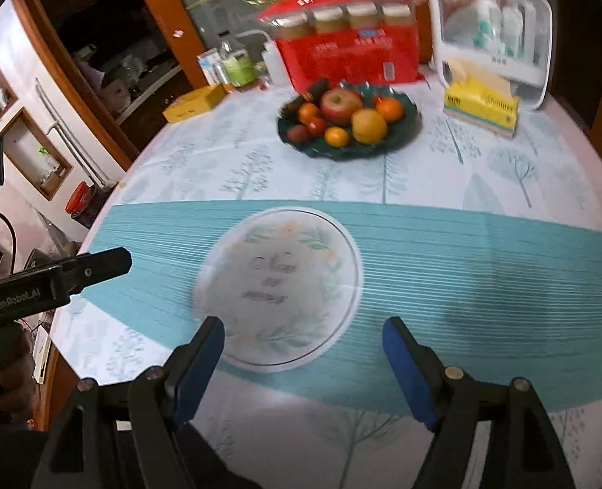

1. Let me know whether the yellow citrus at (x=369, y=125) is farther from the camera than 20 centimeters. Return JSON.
{"answer": true}
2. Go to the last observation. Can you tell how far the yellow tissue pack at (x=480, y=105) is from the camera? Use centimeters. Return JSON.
{"answer_cm": 30.1}
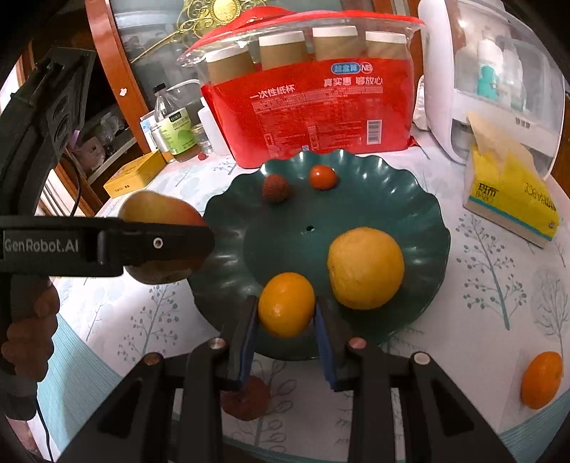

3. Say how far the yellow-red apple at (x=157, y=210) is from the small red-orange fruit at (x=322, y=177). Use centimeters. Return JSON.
{"answer_cm": 17.2}
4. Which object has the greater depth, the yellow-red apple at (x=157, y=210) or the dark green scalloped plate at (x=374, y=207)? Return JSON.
{"answer": "dark green scalloped plate"}
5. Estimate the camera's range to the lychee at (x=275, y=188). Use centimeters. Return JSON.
{"answer_cm": 22.7}
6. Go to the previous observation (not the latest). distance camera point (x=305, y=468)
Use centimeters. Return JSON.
{"answer_cm": 16.8}
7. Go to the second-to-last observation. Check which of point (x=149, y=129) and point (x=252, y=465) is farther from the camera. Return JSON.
{"answer": "point (x=149, y=129)"}
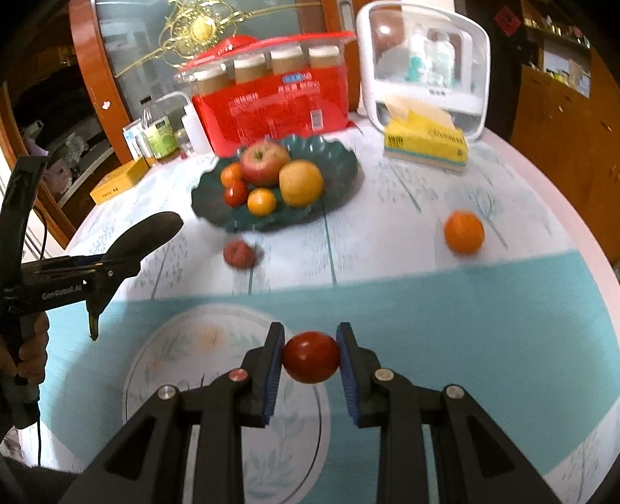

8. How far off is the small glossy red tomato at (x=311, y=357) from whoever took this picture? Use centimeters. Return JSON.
{"answer_cm": 9.5}
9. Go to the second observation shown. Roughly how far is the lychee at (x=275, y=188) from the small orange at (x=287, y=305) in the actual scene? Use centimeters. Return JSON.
{"answer_cm": 15.6}
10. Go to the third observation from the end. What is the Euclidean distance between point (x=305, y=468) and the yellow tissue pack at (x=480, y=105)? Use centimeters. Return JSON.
{"answer_cm": 53.4}
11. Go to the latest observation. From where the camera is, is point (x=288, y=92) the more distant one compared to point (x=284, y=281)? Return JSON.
{"answer": true}
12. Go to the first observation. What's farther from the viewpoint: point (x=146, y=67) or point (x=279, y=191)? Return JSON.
{"answer": "point (x=146, y=67)"}
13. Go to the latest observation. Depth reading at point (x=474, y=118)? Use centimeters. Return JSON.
{"answer_cm": 34.8}
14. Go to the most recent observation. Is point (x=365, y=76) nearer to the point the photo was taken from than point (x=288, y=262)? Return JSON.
{"answer": false}
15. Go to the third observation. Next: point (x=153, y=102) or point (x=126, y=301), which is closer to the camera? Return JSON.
{"answer": "point (x=126, y=301)"}
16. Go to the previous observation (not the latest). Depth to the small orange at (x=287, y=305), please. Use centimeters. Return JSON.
{"answer_cm": 10.0}
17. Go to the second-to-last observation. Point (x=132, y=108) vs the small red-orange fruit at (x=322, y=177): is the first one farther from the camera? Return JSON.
{"answer": true}
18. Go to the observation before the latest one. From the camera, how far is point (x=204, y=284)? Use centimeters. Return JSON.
{"answer_cm": 17.2}
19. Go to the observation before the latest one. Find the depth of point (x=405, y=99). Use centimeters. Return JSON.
{"answer_cm": 20.8}
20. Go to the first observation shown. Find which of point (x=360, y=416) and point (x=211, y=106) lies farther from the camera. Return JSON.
{"answer": "point (x=211, y=106)"}
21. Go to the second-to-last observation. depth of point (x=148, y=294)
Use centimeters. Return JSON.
{"answer_cm": 20.3}
